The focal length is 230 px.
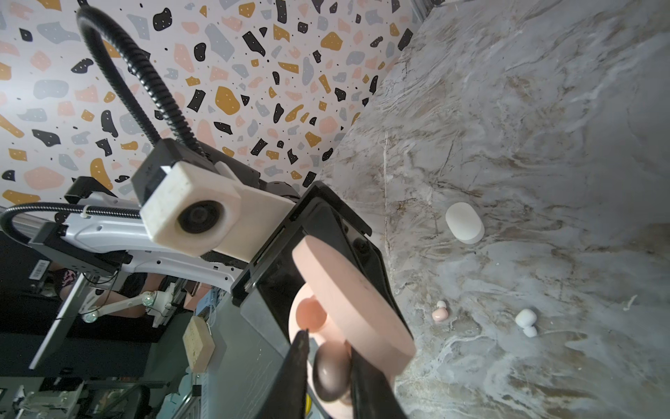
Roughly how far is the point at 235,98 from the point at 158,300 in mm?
1075

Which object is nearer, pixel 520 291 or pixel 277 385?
pixel 277 385

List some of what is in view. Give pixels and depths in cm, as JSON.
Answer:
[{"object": "white case", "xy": [464, 222], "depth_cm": 34.2}, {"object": "loose pink earbud", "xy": [440, 313], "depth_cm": 32.5}]

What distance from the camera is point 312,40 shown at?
63.1 centimetres

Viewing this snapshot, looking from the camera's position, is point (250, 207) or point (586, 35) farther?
point (586, 35)

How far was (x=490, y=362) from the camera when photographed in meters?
0.279

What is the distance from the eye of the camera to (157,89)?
12.9cm

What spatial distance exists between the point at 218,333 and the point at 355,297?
33.40 inches

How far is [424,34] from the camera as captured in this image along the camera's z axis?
25.01 inches

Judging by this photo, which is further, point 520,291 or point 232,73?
point 232,73

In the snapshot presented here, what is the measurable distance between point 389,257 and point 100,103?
699 mm

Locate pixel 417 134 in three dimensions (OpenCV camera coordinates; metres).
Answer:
(0.188, -0.148, 0.507)

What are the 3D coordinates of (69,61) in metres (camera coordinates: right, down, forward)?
(-0.532, -0.278, 0.476)

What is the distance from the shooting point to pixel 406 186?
0.474m

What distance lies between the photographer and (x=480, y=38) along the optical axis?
0.489 metres

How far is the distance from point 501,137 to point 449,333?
0.297m

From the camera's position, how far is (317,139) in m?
0.758

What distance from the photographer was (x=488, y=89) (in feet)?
1.405
